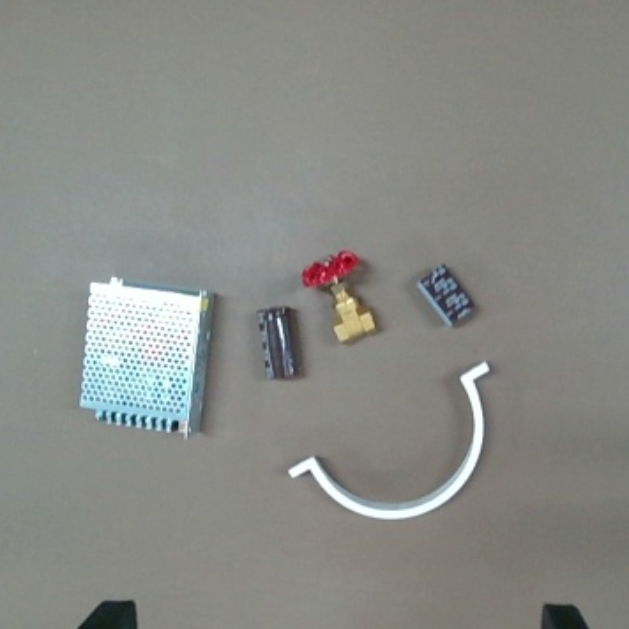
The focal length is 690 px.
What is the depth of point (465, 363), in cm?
61.3
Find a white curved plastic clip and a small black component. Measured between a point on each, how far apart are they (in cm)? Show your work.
White curved plastic clip: at (370, 507), depth ~ 61.2 cm
Small black component: at (276, 320), depth ~ 60.0 cm
Gap in the image plane ~ 18.5 cm
Depth gap = 61.2 - 60.0 = 1.2 cm
Total distance = sqrt(gap in the image plane**2 + depth gap**2) = sqrt(18.5**2 + 1.2**2) = 18.5 cm
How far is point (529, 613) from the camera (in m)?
0.630
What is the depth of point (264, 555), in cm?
64.1
